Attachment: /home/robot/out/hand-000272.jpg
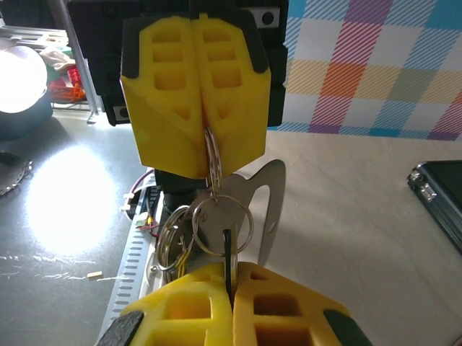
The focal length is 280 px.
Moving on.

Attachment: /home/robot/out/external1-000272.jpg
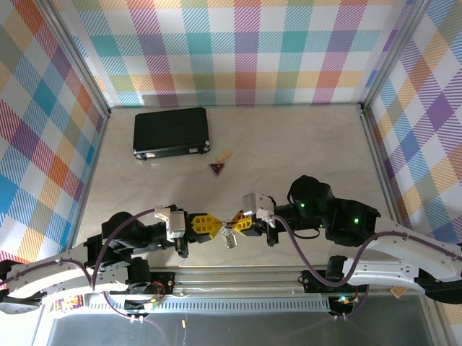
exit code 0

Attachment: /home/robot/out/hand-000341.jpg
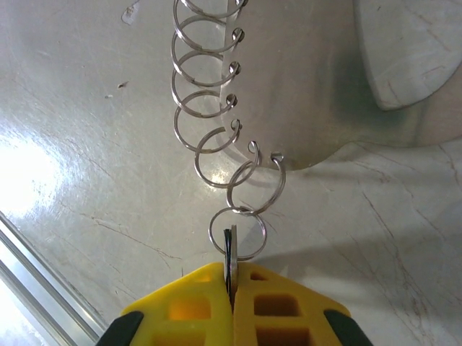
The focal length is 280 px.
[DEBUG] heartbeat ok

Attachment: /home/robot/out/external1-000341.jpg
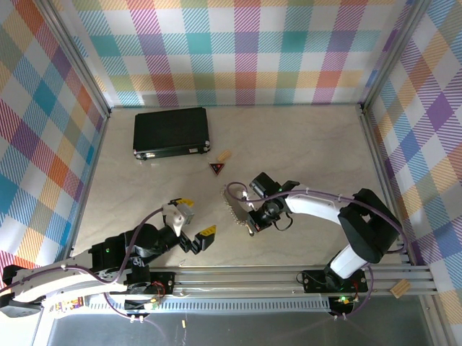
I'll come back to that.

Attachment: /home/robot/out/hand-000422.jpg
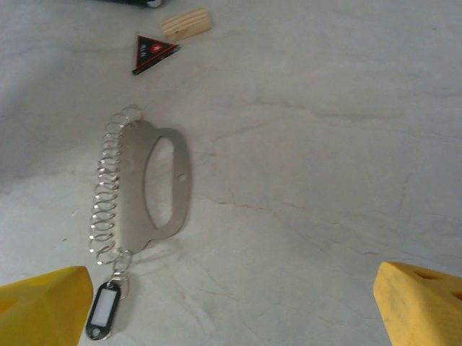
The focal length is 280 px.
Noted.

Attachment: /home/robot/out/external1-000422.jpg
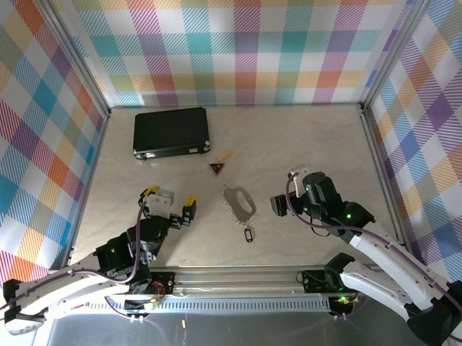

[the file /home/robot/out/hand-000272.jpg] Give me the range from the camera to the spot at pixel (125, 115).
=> Roughly 16.0cm.
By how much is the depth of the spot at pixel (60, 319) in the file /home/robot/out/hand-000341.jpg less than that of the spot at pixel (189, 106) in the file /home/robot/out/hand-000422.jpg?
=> 13.0cm.
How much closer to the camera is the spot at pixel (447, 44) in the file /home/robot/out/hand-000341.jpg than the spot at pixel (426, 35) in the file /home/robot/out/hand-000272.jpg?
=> 54.4cm.
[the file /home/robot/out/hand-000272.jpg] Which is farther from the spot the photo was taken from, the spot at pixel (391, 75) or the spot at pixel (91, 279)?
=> The spot at pixel (391, 75).
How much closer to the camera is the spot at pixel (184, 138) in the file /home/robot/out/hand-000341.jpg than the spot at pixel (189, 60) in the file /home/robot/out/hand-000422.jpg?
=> 24.1cm.
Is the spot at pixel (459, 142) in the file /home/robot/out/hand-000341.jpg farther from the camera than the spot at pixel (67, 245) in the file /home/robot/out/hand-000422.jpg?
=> No.
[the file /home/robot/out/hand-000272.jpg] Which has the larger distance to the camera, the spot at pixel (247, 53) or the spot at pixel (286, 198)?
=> The spot at pixel (286, 198).
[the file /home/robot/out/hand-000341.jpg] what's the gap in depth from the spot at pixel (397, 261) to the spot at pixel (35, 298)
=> Roughly 11.7cm.
